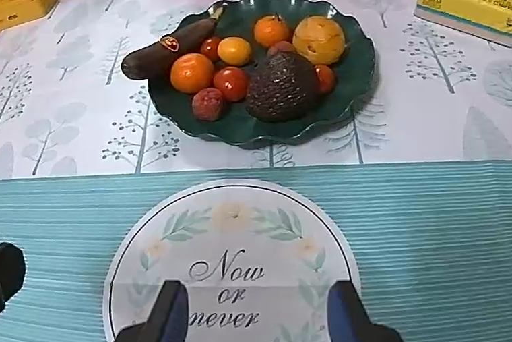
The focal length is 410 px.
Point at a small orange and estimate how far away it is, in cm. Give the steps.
Location: (193, 71)
Endpoints: (170, 69), (212, 77)
Apparent span = sqrt((212 - 170)^2 + (77 - 69)^2) = 43 px
Real span: about 4.4 cm
Distance from the camera = focal length * real span / apparent span = 410 * 4.4 / 43 = 42.0 cm
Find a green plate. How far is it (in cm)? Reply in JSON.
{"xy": [354, 71], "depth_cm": 40.2}
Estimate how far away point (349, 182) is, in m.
0.350
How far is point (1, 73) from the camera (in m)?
0.517
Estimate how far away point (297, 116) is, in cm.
37.3
